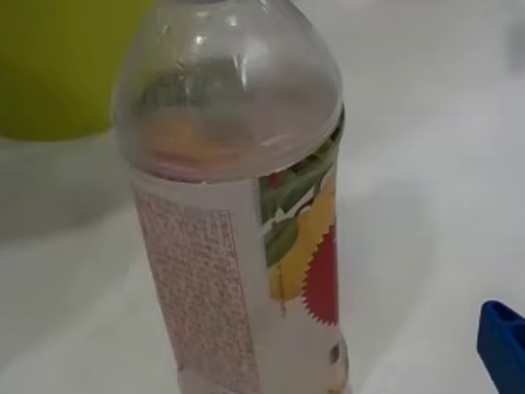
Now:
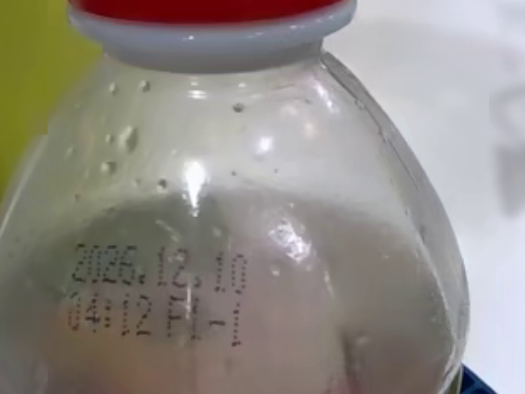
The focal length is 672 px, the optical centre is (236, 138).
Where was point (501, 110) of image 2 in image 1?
out of view
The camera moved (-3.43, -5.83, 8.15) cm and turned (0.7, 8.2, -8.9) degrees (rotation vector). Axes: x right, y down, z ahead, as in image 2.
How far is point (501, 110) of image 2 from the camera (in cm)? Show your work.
In image 1: out of view, so can't triangulate
Depth by eye ≈ 49.6 cm
